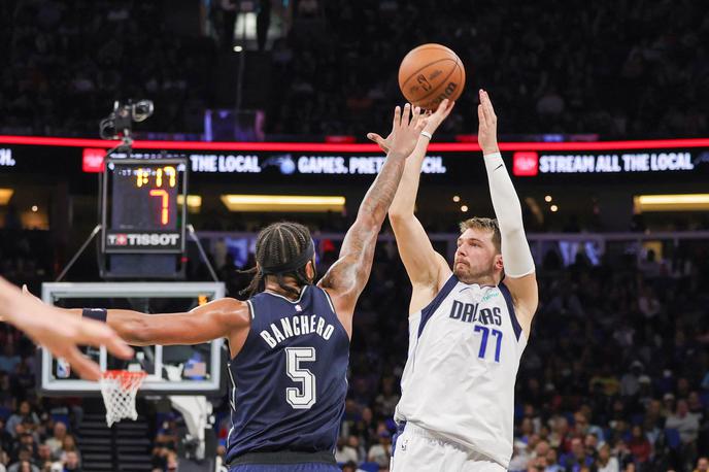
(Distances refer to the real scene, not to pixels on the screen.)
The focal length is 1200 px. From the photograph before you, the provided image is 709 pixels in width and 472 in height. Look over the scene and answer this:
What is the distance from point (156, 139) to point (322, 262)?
3978 mm

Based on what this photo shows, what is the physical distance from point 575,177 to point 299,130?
201 inches

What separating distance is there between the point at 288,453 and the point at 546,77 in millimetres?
19625

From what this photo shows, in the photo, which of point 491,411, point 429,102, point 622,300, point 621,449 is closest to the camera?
point 491,411

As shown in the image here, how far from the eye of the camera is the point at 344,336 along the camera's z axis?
14.3ft

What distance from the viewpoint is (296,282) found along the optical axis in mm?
4312

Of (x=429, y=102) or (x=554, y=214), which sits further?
(x=554, y=214)

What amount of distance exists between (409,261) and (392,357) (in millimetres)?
14562

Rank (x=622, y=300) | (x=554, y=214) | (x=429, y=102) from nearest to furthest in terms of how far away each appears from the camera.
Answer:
1. (x=429, y=102)
2. (x=622, y=300)
3. (x=554, y=214)

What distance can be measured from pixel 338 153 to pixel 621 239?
238 inches

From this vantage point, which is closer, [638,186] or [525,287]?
[525,287]

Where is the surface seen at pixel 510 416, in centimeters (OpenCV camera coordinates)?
(70, 81, 539)

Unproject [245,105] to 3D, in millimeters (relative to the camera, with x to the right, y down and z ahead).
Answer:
(-2126, -2549, 23547)

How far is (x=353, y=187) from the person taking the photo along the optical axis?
22.9 metres

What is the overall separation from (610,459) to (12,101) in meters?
13.1

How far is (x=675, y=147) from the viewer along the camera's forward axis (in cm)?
2066

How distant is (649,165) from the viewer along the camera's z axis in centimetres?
2084

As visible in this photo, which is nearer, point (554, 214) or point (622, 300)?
point (622, 300)

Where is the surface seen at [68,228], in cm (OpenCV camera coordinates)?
(-578, -16, 2433)

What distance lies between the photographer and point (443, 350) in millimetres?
5355

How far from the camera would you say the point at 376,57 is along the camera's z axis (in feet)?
78.9

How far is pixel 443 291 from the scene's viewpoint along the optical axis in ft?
18.1

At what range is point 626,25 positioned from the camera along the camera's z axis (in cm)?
2409
